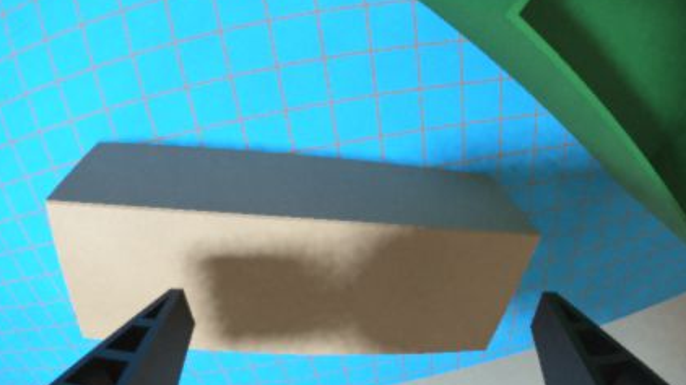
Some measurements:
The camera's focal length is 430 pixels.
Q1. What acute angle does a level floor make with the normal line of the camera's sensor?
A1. Approximately 61 deg

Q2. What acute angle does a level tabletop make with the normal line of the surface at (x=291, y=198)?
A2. Approximately 0 deg

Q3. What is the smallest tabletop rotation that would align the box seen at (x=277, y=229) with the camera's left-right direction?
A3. Approximately 9 deg

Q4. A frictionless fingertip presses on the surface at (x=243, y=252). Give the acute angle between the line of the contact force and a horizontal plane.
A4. Approximately 90 deg

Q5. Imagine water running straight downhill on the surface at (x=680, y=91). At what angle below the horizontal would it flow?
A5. Approximately 0 deg

